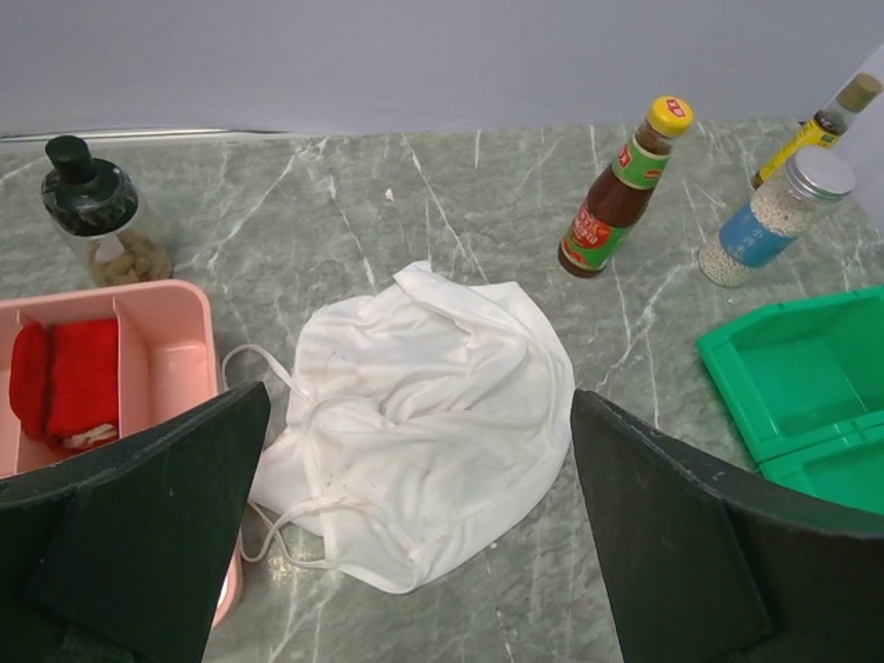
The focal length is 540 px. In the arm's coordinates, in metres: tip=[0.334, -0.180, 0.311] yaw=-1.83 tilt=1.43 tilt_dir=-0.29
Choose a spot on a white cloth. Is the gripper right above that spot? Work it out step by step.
White cloth: pixel (415, 415)
Going straight down, the gripper lands at: (362, 558)
Gap right in the picture ≈ 0.031 m
Gap up in the picture ≈ 0.109 m
Picture right, in the arm's axes = (cos(yaw), sin(yaw)) = (cos(-1.83), sin(-1.83)) = (-0.256, -0.967)
Picture up, in the arm's axes = (-sin(yaw), cos(yaw)) = (0.967, -0.256)
Move = gap right × picture right + gap up × picture up = 0.031 × (-0.256, -0.967) + 0.109 × (0.967, -0.256) = (0.097, -0.058) m
New position = tip + move = (0.334, -0.180) + (0.097, -0.058) = (0.431, -0.238) m
Distance to move = √(0.097² + (-0.058)²) = 0.113 m
Lined up (within 0.02 m)? 0.113 ≥ 0.02, so no
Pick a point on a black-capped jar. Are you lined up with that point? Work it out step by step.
Black-capped jar: pixel (94, 207)
Going straight down, the gripper lands at: (362, 558)
Gap right in the picture ≈ -0.214 m
Gap up in the picture ≈ 0.208 m
Picture right, in the arm's axes = (cos(yaw), sin(yaw)) = (cos(-1.83), sin(-1.83)) = (-0.256, -0.967)
Picture up, in the arm's axes = (-sin(yaw), cos(yaw)) = (0.967, -0.256)
Move = gap right × picture right + gap up × picture up = -0.214 × (-0.256, -0.967) + 0.208 × (0.967, -0.256) = (0.256, 0.154) m
New position = tip + move = (0.334, -0.180) + (0.256, 0.154) = (0.590, -0.026) m
Distance to move = √(0.256² + 0.154²) = 0.299 m
Lined up (within 0.02 m)? 0.299 ≥ 0.02, so no
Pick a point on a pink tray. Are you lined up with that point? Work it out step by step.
Pink tray: pixel (152, 346)
Going straight down, the gripper lands at: (362, 558)
Gap right in the picture ≈ -0.185 m
Gap up in the picture ≈ 0.154 m
Picture right, in the arm's axes = (cos(yaw), sin(yaw)) = (cos(-1.83), sin(-1.83)) = (-0.256, -0.967)
Picture up, in the arm's axes = (-sin(yaw), cos(yaw)) = (0.967, -0.256)
Move = gap right × picture right + gap up × picture up = -0.185 × (-0.256, -0.967) + 0.154 × (0.967, -0.256) = (0.196, 0.139) m
New position = tip + move = (0.334, -0.180) + (0.196, 0.139) = (0.530, -0.041) m
Distance to move = √(0.196² + 0.139²) = 0.240 m
Lined up (within 0.02 m)? 0.240 ≥ 0.02, so no
